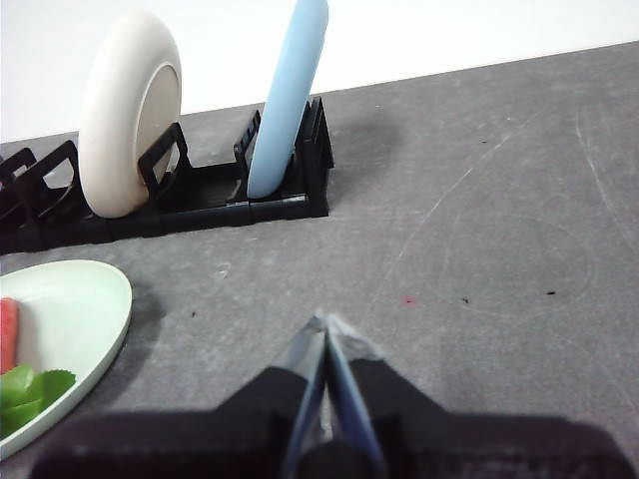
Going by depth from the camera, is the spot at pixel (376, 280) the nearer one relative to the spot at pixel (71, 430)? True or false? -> False.
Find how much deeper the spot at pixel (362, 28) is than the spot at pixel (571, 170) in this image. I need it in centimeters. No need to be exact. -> Approx. 29 centimetres.
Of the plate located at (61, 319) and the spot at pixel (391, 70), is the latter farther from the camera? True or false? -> True.
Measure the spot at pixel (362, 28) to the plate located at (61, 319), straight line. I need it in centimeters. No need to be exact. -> Approx. 58 centimetres.
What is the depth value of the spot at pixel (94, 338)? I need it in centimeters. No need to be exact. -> Approx. 33 centimetres.
